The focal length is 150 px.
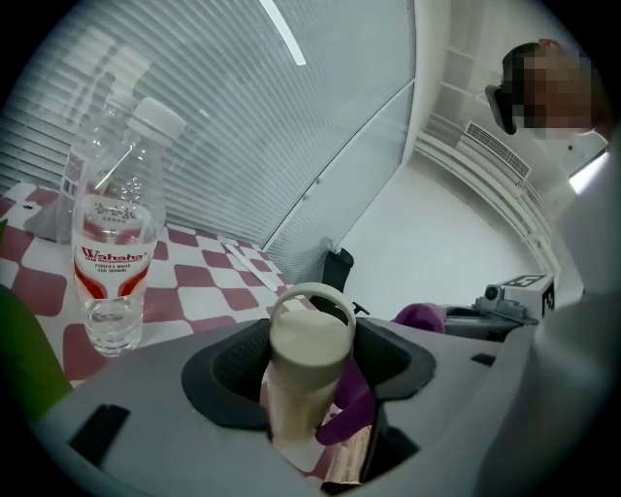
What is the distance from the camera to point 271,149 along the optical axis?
0.443 metres

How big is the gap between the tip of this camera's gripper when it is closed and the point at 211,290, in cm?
26.7

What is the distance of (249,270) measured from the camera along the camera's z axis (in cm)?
43.7

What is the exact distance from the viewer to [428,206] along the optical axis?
1567 mm

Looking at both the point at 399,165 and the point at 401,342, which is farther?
the point at 399,165

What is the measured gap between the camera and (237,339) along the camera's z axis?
70mm

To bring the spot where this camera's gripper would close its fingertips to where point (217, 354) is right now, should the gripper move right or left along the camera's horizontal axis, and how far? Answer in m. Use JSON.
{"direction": "left", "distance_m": 0.052}

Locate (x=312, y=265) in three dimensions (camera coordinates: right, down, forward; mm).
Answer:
(4, 201, 1525)

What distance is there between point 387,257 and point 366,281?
0.391 meters

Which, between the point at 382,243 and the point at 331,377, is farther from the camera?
the point at 382,243

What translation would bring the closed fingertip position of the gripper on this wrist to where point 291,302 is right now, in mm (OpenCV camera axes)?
(-75, 126, 337)

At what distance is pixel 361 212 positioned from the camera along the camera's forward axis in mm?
1619

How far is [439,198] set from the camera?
1.549 meters

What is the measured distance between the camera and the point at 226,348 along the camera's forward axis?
0.193 feet

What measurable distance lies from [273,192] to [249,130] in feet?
0.849

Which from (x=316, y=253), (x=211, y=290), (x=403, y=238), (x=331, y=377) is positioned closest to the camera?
(x=331, y=377)

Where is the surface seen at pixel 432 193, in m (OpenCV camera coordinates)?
(1.597, -0.705, 1.575)

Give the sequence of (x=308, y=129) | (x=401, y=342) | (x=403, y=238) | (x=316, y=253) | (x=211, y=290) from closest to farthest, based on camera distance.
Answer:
(x=401, y=342) → (x=211, y=290) → (x=308, y=129) → (x=316, y=253) → (x=403, y=238)

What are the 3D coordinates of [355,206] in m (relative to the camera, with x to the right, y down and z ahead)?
(0.414, -0.386, 1.353)

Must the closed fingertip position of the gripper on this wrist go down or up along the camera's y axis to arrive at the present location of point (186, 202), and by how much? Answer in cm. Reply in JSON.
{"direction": "up", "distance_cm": 18.2}

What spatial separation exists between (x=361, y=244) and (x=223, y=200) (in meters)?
1.566

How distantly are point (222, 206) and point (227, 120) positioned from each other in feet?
0.873

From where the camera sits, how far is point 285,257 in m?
0.981

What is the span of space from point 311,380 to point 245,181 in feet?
1.765

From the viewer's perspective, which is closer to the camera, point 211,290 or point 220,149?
point 211,290

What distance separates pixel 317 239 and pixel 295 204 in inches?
20.27

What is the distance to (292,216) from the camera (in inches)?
29.58
